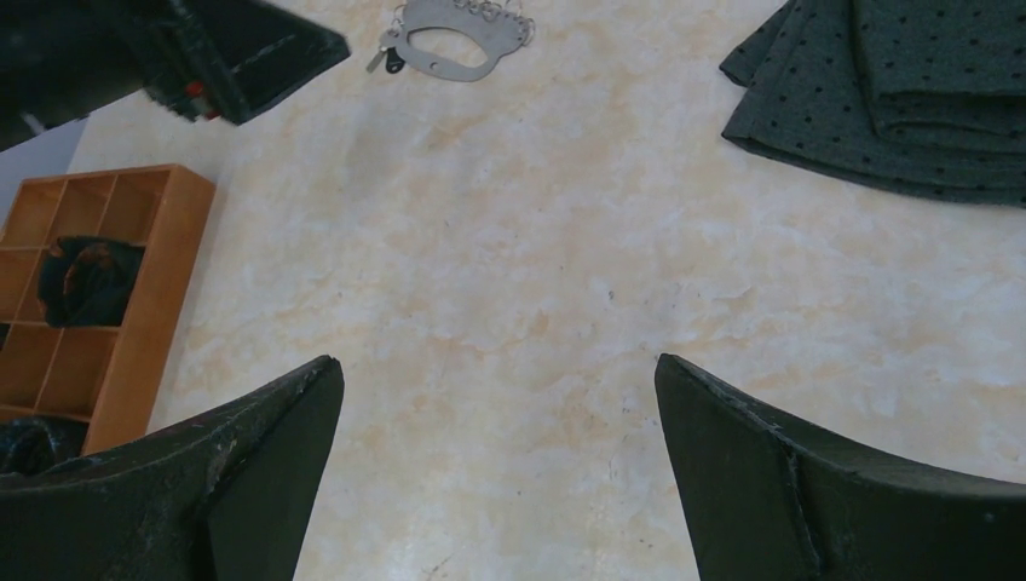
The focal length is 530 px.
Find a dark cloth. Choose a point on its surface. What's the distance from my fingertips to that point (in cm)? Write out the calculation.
Where the fingertips would meet: at (499, 366), depth ≈ 14.9 cm
Dark cloth: at (91, 265), depth ≈ 50.7 cm
Forward = object depth − fingertip depth = 50.7 − 14.9 = 35.8 cm
Right of the fingertips ≈ -41.0 cm
Down from the fingertips ≈ -4.8 cm
Straight-line distance = √(forward² + right² + down²) = √(35.8² + (-41.0)² + (-4.8)²) = 54.6 cm
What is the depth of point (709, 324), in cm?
35.4
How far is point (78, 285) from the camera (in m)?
0.505
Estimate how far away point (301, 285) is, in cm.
48.6
